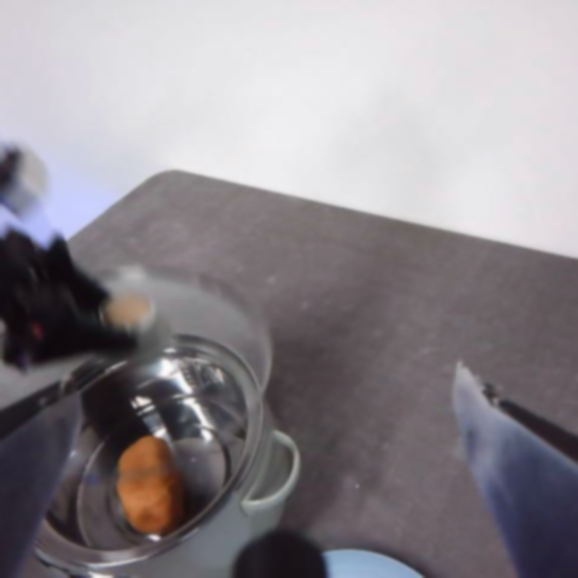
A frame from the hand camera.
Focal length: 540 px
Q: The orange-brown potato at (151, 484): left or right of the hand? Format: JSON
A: {"estimate": "left"}
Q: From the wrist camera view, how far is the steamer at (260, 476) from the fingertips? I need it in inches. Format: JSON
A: {"estimate_in": 11.8}
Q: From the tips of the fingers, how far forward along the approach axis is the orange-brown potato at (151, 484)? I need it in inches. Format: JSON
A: {"estimate_in": 9.7}
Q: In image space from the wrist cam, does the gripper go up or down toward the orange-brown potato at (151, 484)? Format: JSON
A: {"estimate": "down"}
